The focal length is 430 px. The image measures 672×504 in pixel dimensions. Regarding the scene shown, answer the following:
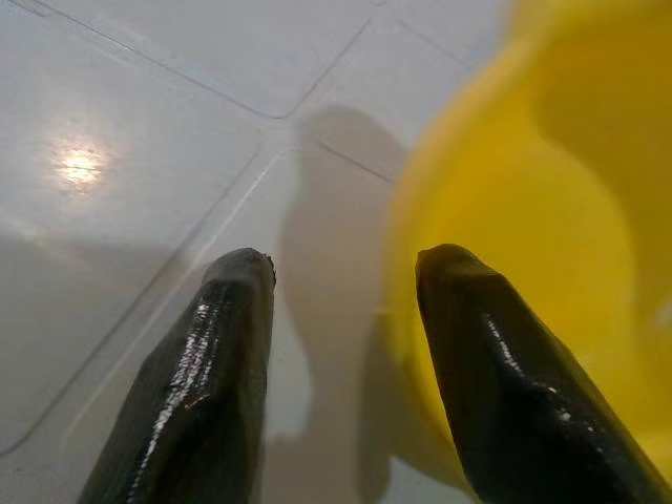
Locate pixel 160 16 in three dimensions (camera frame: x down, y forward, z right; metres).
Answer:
(-0.066, 0.123, -0.051)

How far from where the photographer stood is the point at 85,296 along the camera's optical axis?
0.087 meters

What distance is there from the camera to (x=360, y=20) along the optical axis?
161 millimetres

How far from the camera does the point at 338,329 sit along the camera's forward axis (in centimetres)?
10.2

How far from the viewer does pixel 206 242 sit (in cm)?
9.9

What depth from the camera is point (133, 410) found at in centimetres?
6.1

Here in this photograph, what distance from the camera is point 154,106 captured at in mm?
110

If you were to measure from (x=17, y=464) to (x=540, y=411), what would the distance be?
0.280 feet

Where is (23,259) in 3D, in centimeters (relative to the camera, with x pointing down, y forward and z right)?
(0.3, 8.6, -6.4)

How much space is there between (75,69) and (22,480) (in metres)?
0.090

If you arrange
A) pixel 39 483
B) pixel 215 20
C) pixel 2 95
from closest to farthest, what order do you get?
pixel 39 483
pixel 2 95
pixel 215 20

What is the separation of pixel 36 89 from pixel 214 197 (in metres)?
0.047

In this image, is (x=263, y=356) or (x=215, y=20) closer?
(x=263, y=356)

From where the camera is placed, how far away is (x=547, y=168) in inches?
5.39

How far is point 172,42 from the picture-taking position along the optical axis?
0.121 meters

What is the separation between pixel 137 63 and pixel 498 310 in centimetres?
10.9

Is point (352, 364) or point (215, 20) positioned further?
point (215, 20)

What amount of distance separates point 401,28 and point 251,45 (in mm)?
68

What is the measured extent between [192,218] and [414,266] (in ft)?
0.183

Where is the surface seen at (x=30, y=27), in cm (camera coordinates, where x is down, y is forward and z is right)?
(-5.3, 10.5, -7.5)

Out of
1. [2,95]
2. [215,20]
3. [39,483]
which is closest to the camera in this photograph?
[39,483]

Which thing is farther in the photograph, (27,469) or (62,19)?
(62,19)

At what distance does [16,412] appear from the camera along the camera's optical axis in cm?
7.5
